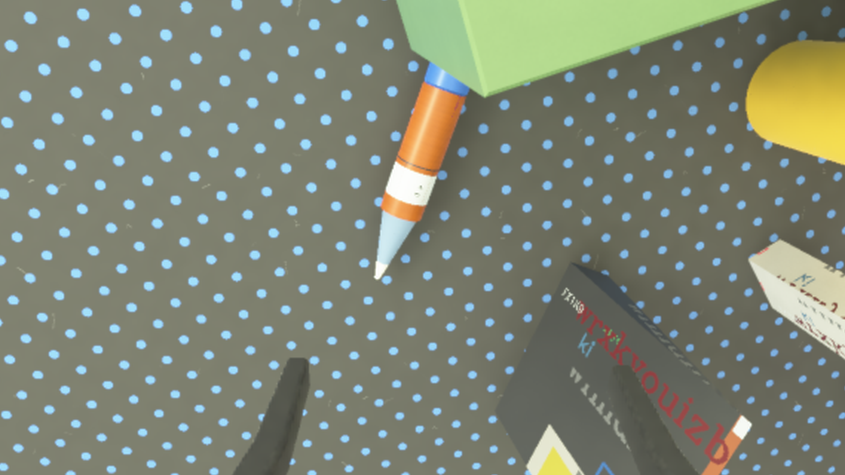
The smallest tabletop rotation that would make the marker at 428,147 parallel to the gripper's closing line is 72 deg.
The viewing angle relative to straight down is 22 deg.
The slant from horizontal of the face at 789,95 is 90 deg.
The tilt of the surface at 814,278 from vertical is 0 deg.
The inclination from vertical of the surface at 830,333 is 0 deg.
